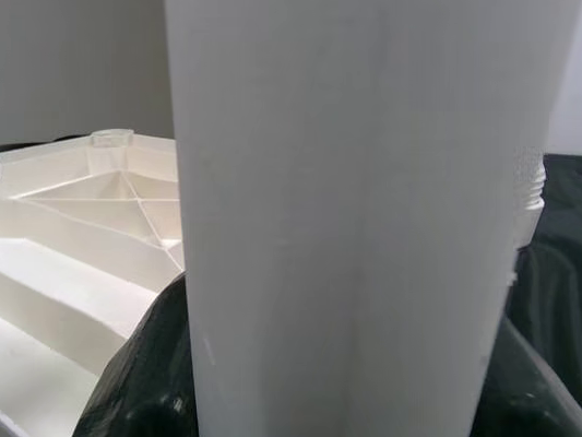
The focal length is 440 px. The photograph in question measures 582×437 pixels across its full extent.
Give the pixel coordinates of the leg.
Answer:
(356, 235)

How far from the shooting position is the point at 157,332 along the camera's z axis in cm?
6.4

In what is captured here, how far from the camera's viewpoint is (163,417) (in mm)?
54

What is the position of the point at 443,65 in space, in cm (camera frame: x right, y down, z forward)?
(1.6, -1.6, 4.8)

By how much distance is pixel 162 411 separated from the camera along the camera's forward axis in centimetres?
5.4

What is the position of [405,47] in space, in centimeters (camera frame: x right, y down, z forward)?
(1.2, -1.8, 4.7)

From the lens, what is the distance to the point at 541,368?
6.2 centimetres

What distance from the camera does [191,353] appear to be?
60mm

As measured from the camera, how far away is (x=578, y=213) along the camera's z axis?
1.252ft

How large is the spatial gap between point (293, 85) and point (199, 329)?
0.107 feet

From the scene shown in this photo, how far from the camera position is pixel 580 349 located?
0.220m

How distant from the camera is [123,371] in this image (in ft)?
0.196
